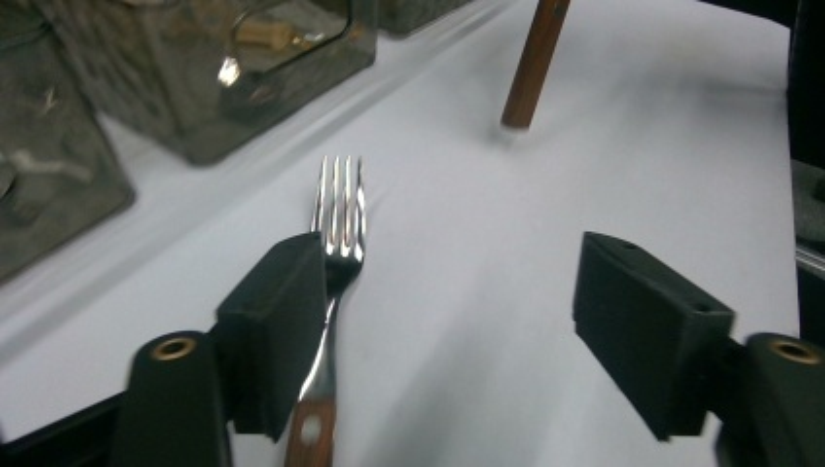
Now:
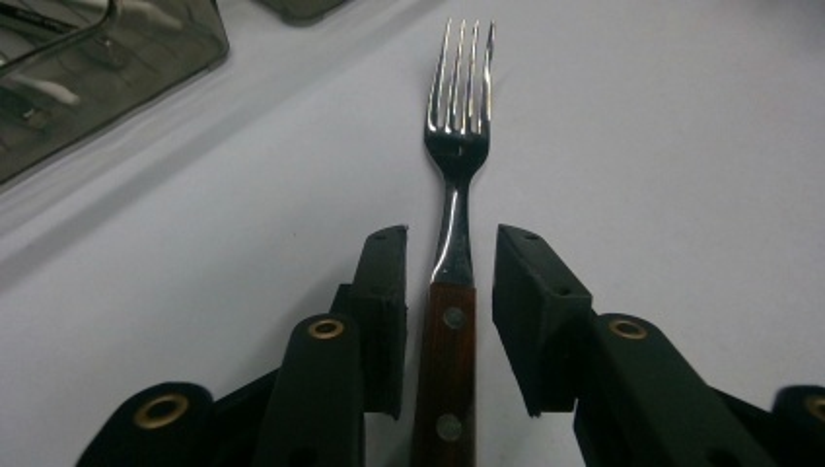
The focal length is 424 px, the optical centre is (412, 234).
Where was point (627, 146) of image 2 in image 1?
[486, 247]
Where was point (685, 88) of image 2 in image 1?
[538, 191]
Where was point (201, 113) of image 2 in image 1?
[104, 255]
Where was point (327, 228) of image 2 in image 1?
hidden
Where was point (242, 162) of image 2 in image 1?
[138, 297]
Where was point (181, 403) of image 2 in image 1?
on the gripper
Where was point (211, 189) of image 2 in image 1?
[106, 326]
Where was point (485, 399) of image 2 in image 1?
out of view
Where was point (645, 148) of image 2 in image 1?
[501, 248]
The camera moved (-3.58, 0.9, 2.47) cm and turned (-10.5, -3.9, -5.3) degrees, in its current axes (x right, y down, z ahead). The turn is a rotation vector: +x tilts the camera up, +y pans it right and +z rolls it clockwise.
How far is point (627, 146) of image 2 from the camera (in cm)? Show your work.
In image 1: (486, 247)
Lens distortion: small
Corrected for the turn = (486, 247) rotated by (10.5, 3.9, 5.3) degrees = (519, 177)
Shift in x = 519 − 627 = -108 px
Pixels from centre = 519 − 412 = 107 px
Depth = (focal length × move right − pixels from centre × move ahead) / shift = (424 × (-3.58) − 107 × 2.47) / (-108) = (-1517.92 − 264.29) / (-108) = -1782.21 / (-108) = 16.5 cm
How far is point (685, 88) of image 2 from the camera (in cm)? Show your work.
In image 1: (538, 191)
Lens distortion: small
Corrected for the turn = (538, 191) rotated by (10.5, 3.9, 5.3) degrees = (583, 122)
Shift in x = 583 − 685 = -102 px
Pixels from centre = 583 − 412 = 171 px
Depth = (focal length × move right − pixels from centre × move ahead) / shift = (424 × (-3.58) − 171 × 2.47) / (-102) = (-1517.92 − 422.37) / (-102) = -1940.29 / (-102) = 19.0 cm
